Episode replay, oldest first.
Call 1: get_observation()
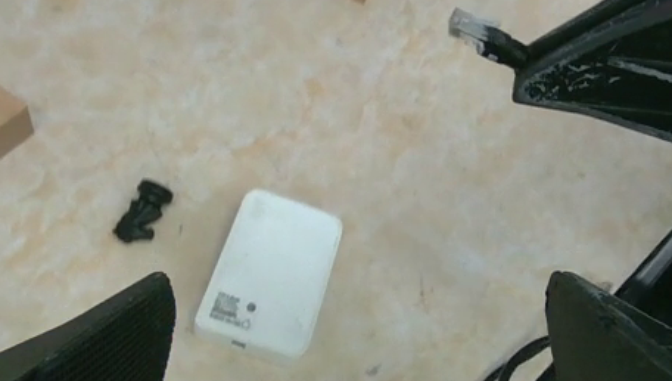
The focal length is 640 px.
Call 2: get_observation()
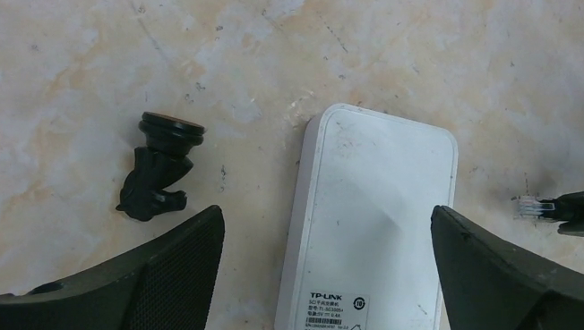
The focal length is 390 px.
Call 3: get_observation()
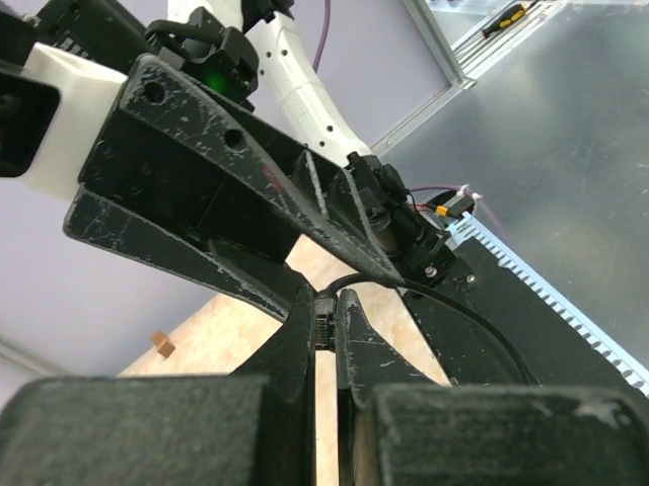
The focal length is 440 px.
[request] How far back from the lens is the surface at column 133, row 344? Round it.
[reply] Looks like 0.95m.
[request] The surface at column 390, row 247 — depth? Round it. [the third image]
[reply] Maybe 0.55m.
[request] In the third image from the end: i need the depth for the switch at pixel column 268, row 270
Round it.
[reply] It's 0.40m away.
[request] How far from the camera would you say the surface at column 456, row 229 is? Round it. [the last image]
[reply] Roughly 0.55m.
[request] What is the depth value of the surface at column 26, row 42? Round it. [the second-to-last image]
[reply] 0.16m, roughly.
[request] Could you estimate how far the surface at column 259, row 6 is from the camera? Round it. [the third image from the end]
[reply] It's about 0.55m away.
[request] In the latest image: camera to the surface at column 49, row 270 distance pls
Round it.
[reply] I'd say 0.83m.
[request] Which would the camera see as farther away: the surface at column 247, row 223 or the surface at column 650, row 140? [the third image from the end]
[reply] The surface at column 650, row 140 is further.
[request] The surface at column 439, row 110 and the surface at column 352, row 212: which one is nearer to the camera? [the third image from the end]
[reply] The surface at column 352, row 212.
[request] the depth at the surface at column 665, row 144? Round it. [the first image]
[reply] It's about 0.58m away.
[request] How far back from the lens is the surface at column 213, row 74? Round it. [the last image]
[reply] About 0.29m from the camera.
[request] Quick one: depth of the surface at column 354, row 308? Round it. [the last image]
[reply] 0.12m, roughly.
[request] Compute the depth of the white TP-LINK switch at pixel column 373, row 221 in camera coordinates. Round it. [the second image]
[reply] It's about 0.16m away.
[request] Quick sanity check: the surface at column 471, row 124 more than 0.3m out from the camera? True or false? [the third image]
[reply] True
